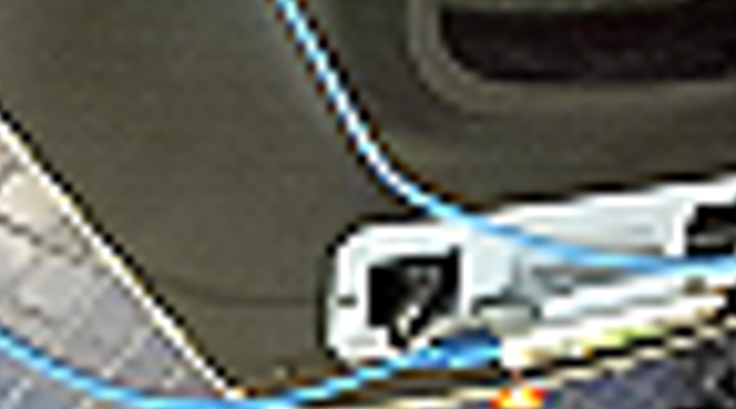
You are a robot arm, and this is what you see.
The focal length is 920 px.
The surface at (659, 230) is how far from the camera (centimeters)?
38.5
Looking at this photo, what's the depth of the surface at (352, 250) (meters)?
0.320
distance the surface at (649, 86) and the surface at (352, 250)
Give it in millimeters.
118
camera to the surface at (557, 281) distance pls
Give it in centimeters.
34.8
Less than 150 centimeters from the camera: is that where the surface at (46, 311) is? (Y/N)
Y
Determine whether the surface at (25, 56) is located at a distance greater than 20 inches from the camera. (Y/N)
N
